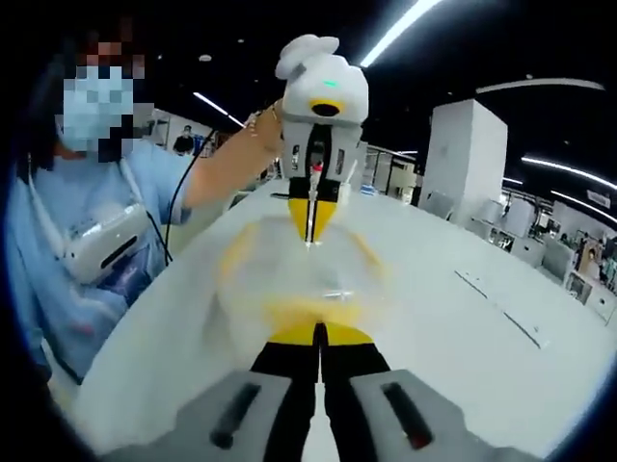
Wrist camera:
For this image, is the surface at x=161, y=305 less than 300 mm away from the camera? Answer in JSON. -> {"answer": true}
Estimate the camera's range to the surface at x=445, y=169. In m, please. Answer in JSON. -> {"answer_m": 2.747}
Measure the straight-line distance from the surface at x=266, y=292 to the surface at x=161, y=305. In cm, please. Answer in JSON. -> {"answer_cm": 14.1}
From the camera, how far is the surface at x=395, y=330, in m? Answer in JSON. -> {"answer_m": 0.212}
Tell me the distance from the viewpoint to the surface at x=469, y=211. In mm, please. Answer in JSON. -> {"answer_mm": 2455}
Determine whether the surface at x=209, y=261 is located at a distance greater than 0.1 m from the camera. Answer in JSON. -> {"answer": true}
